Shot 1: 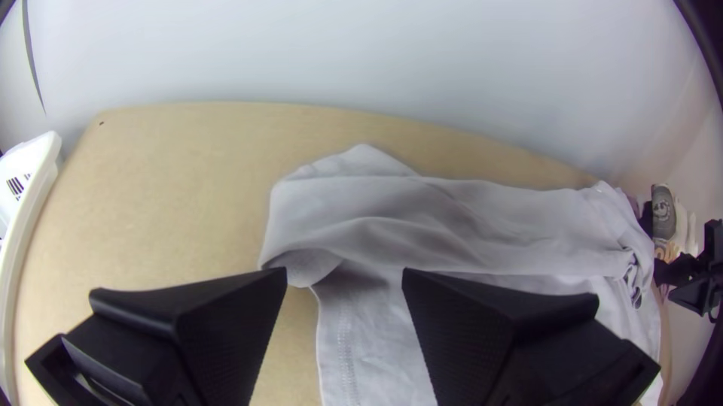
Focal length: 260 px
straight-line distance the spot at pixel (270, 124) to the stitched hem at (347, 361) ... 7.8 in
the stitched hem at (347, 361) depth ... 4.8 in
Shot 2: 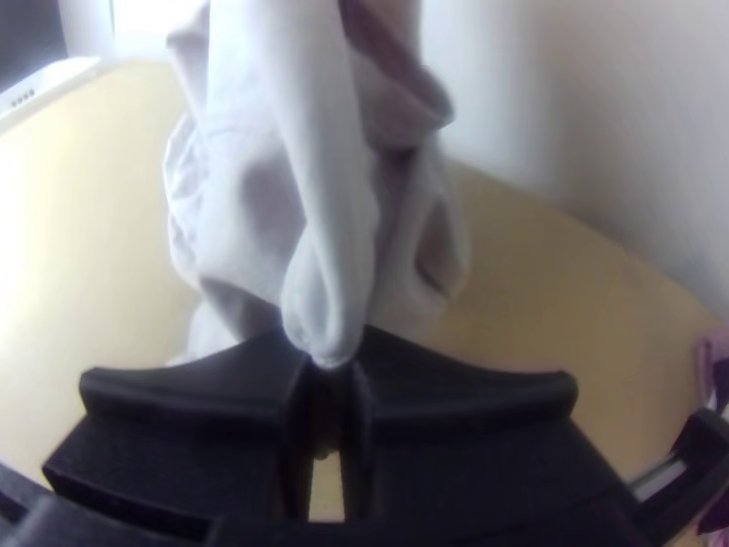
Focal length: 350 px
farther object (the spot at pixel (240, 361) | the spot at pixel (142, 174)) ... The spot at pixel (142, 174)
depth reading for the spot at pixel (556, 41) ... 11.9 in
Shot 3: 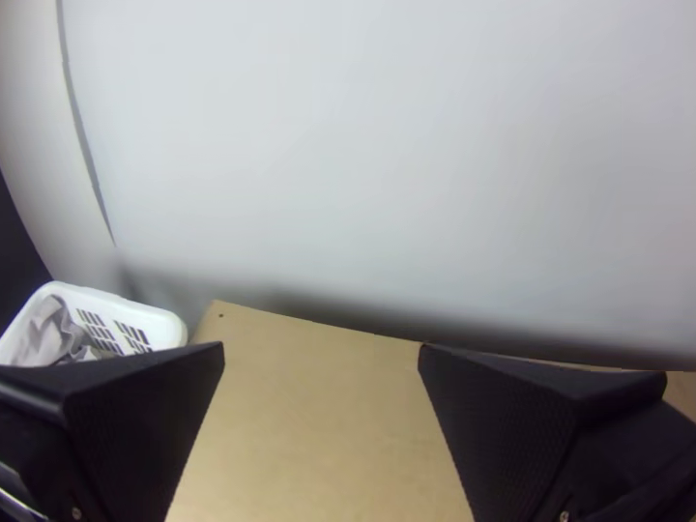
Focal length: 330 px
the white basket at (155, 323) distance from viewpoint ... 16.2 in
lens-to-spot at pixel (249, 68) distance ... 14.2 in
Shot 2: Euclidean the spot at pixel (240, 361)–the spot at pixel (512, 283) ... 10.3 in
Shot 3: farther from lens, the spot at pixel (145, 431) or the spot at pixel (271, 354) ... The spot at pixel (271, 354)
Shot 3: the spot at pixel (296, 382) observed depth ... 15.2 in
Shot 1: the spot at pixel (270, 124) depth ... 8.7 in
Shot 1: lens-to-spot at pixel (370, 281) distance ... 5.9 in
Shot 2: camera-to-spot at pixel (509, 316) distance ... 10.0 in
